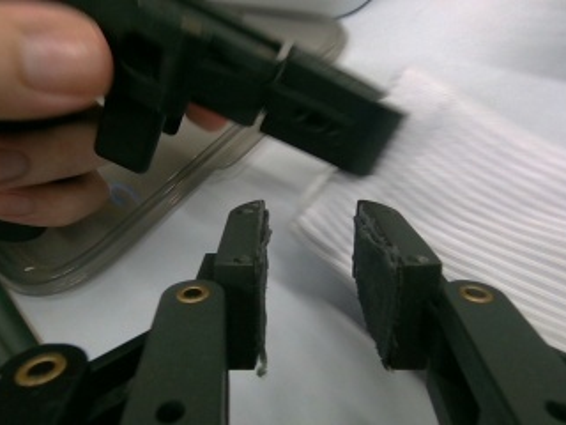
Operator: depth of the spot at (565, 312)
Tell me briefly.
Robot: Estimated at 4.4 inches.
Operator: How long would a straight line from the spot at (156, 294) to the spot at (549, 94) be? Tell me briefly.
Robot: About 7.5 inches apart.
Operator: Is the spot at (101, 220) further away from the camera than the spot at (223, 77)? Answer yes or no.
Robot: Yes
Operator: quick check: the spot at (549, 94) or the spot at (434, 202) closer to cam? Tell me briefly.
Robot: Going with the spot at (434, 202).
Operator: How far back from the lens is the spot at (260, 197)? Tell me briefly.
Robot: 6.7 inches.
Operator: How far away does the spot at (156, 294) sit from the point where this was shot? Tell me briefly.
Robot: It's roughly 5.8 inches from the lens.
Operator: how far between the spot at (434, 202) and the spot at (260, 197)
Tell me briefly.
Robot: About 2.9 inches, straight-line.
